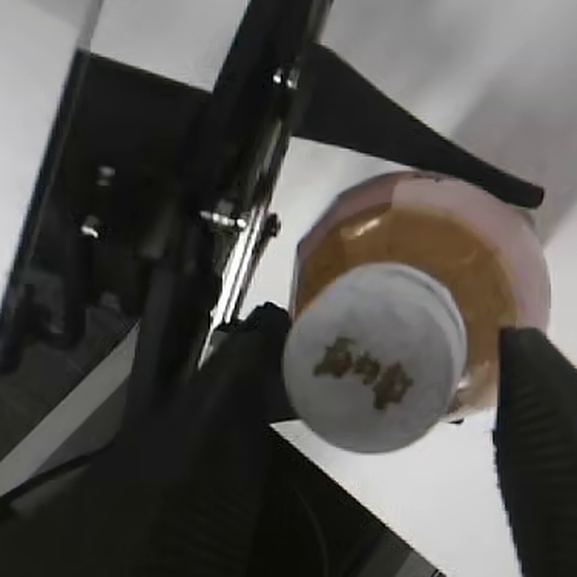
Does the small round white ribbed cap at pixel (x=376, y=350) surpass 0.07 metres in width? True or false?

False

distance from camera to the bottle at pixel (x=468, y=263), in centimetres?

15.3 centimetres

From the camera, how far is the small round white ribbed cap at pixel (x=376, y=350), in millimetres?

119 millimetres

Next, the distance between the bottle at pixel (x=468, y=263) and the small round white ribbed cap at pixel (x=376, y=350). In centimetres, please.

4.0 centimetres

